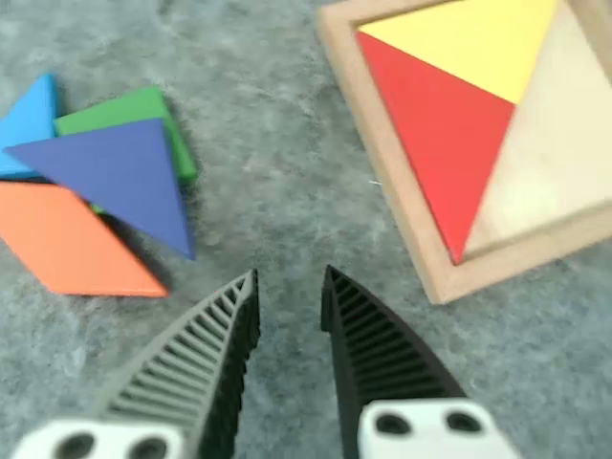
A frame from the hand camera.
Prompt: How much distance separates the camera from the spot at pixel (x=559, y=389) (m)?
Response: It's 0.14 m away.

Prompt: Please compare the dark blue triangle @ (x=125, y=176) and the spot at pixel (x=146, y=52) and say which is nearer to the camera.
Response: The dark blue triangle @ (x=125, y=176), I think.

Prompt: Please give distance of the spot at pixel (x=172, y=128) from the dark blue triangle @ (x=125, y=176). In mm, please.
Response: Best guess: 24 mm.

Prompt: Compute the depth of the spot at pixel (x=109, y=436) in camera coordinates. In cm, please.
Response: I'd say 7 cm.

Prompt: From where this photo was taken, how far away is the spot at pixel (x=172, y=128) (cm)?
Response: About 14 cm.

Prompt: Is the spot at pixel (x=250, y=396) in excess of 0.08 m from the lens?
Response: Yes.

